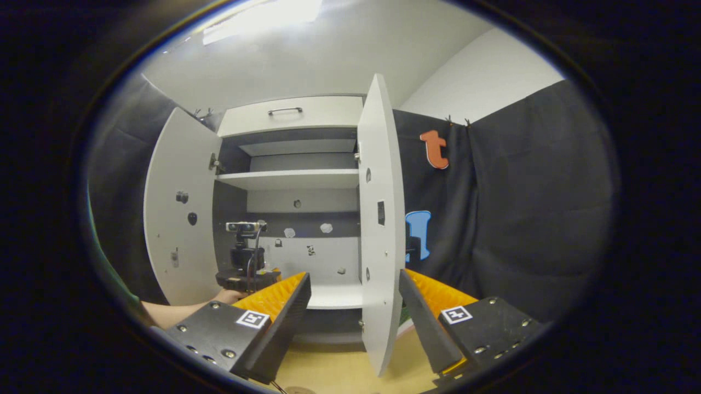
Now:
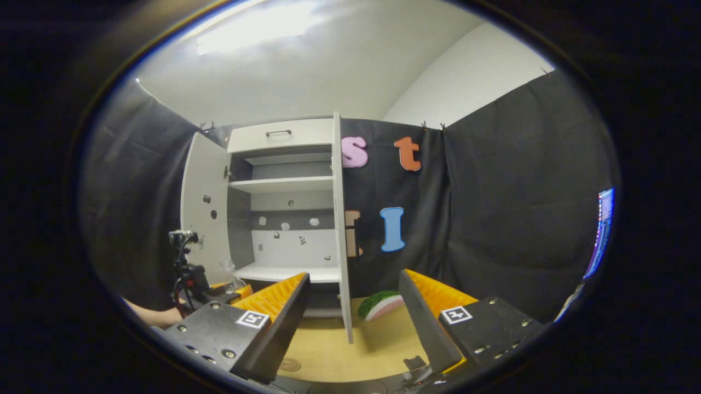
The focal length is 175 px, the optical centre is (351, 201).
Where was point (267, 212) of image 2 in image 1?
[267, 214]
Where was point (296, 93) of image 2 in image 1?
[304, 83]
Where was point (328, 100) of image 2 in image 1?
[338, 92]
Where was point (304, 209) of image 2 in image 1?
[313, 211]
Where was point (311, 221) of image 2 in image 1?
[322, 227]
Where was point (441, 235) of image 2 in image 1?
[468, 242]
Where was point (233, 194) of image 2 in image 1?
[222, 191]
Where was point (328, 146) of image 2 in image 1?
[351, 130]
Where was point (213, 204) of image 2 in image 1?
[191, 204]
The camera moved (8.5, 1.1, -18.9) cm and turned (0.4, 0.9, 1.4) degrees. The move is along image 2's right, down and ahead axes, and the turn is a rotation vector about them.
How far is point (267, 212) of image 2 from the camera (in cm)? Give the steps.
Same point in image 1: (267, 214)
Lens distortion: too large to triangulate
Depth by eye: about 89.1 cm
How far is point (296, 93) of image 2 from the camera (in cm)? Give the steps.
Same point in image 1: (304, 83)
Lens distortion: too large to triangulate
Depth by eye: about 187.4 cm
